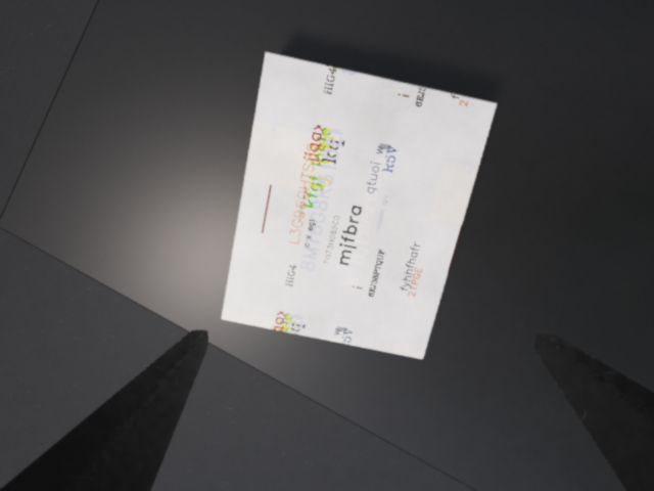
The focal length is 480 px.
In this wrist-cam shot, is the surface at x=579, y=126 on the left or the right side of the fingers? right
For alignment with the surface at x=477, y=315, would you move the gripper left or right? right
What is the current distance between the fingertips and the box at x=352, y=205? approximately 22.4 cm
Given the gripper's current pointing direction, how far ahead of the fingertips is the surface at x=579, y=126? approximately 27.7 cm
I need to point straight at the surface at x=111, y=101. How much left/right, how much up/down? left 17.4 cm, up 5.6 cm
Compute the distance along the gripper's forward axis from the finger tips to the surface at x=111, y=101. approximately 27.9 cm
